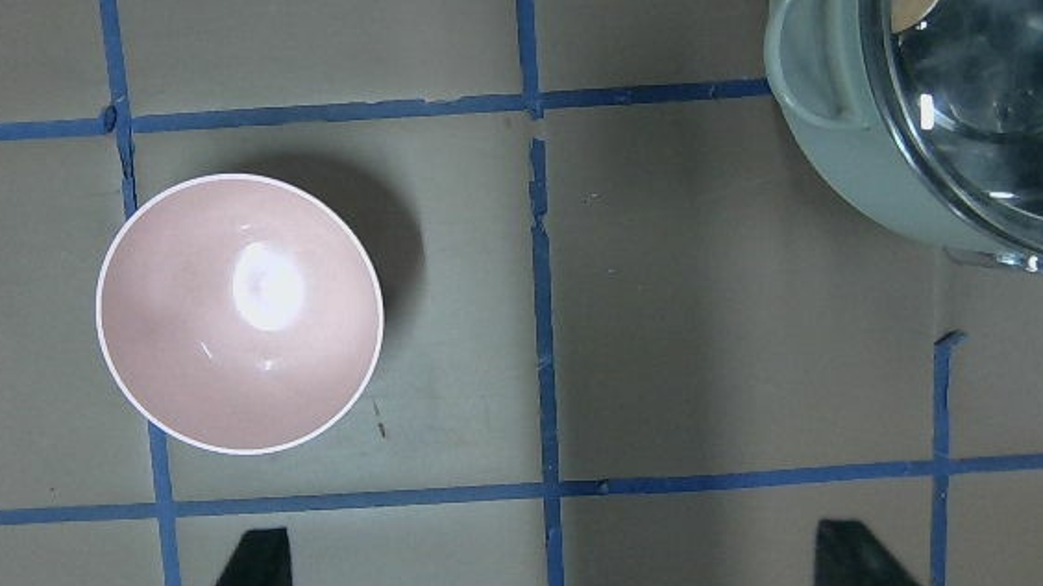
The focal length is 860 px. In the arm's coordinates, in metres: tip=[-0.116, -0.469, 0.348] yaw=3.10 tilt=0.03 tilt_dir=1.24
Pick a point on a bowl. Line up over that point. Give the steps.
Bowl: pixel (243, 311)
Going straight down, the gripper lands at: (506, 259)
Offset right in the image ≈ -0.155 m
Offset up in the image ≈ -0.029 m
Image right, in the arm's axes = (cos(yaw), sin(yaw)) = (cos(3.10), sin(3.10)) = (-0.999, 0.042)
Image up, in the arm's axes = (-sin(yaw), cos(yaw)) = (-0.042, -0.999)
Move = offset right × image right + offset up × image up = -0.155 × (-0.999, 0.042) + (-0.029) × (-0.042, -0.999) = (0.156, 0.022) m
Goal = tip + move = (-0.116, -0.469) + (0.156, 0.022) = (0.040, -0.447) m
Distance to move = √(0.156² + 0.022²) = 0.158 m
Already lined up (within 0.02 m)? 0.158 ≥ 0.02, so no
